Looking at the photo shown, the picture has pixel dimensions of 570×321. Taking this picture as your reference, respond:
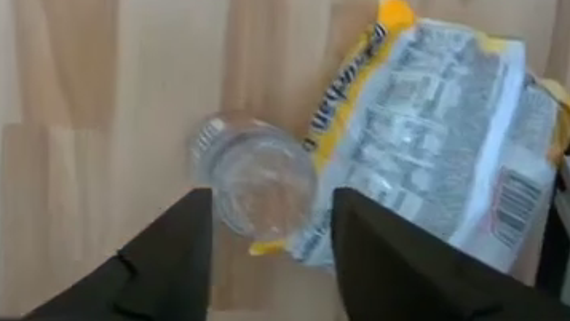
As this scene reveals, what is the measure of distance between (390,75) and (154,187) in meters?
0.112

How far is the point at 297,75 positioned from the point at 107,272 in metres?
0.172

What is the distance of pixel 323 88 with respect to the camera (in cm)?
23.5

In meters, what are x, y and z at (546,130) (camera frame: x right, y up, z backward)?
(0.114, 0.014, -0.238)

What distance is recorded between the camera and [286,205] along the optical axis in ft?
0.594

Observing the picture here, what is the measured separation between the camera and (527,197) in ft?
0.757

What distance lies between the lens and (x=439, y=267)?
7.4cm

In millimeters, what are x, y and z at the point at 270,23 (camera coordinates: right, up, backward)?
(-6, 59, -220)

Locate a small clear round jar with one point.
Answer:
(254,173)

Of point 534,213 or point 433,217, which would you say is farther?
point 534,213

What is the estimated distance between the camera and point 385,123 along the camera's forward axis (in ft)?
0.716

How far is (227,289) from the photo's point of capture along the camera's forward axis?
245mm

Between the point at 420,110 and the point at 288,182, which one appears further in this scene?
the point at 420,110

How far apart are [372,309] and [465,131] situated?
0.475 ft

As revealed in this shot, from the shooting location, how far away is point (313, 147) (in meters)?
0.217

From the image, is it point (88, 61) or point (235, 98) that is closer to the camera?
point (88, 61)

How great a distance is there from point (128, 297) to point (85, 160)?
16.1cm

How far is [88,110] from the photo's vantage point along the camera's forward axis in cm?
20.3
